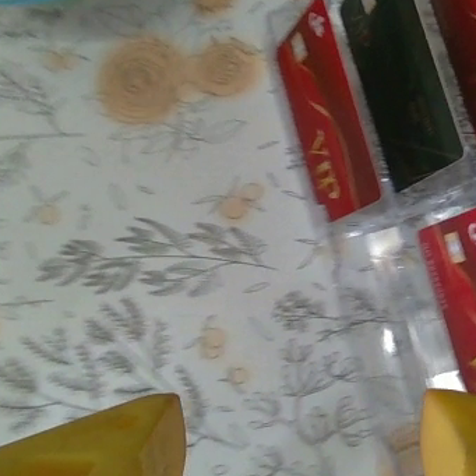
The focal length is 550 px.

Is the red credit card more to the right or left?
right
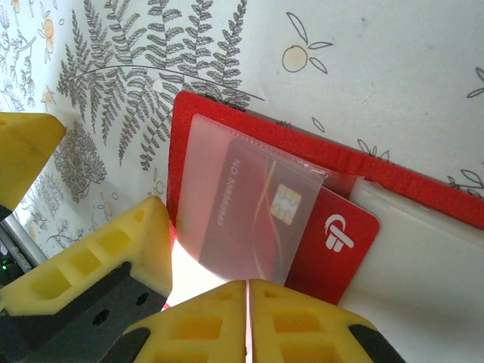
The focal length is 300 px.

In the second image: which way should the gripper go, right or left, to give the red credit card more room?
left
